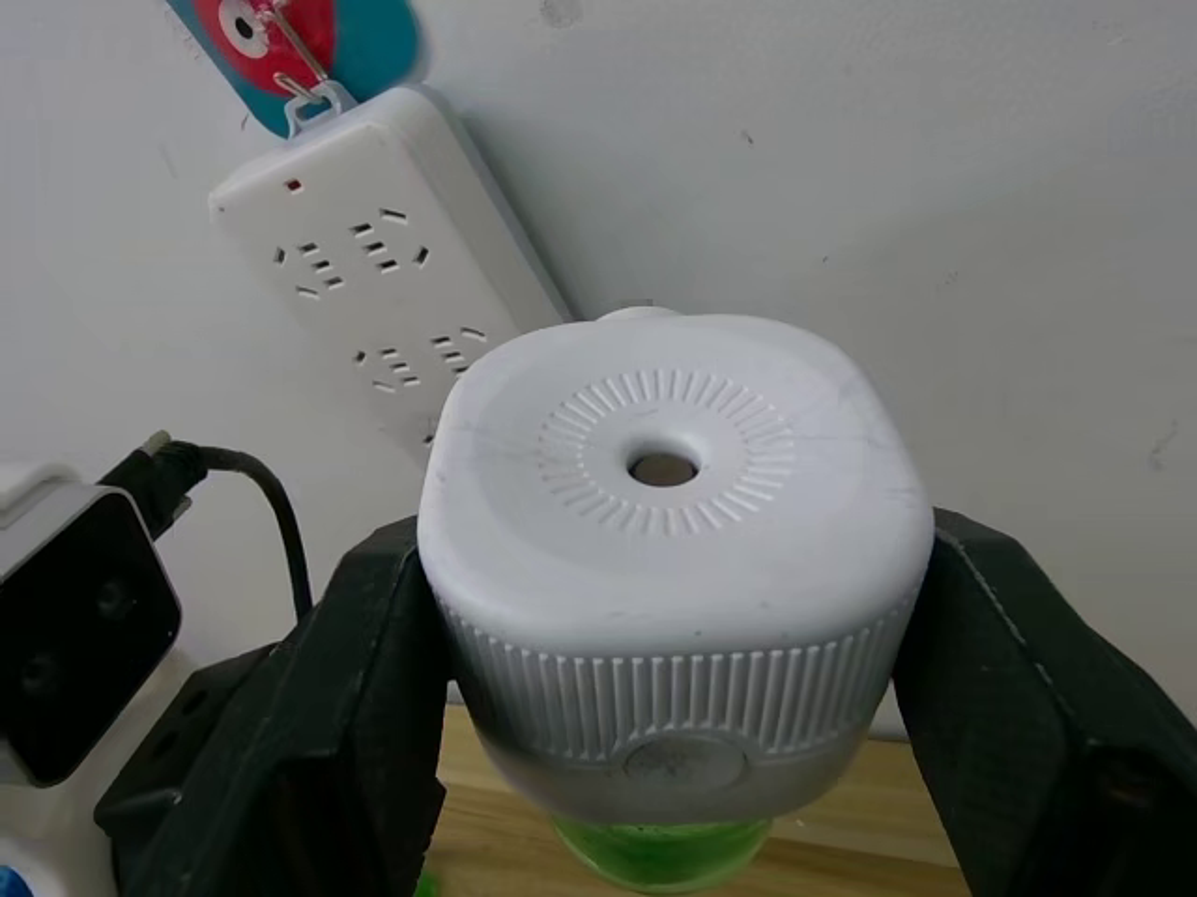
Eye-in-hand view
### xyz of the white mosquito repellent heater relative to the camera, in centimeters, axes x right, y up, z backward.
(0.8, -0.6, -7.9)

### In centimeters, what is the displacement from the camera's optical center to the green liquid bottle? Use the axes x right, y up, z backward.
(0.6, -5.7, -10.2)

